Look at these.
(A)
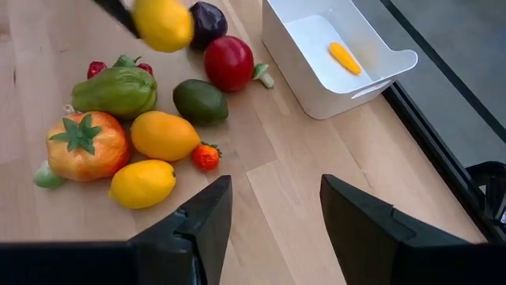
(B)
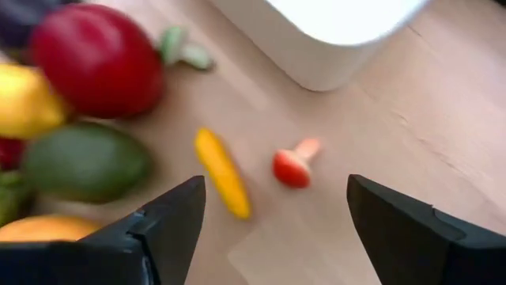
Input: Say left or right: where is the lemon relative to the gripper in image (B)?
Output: left
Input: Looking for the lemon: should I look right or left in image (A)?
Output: left
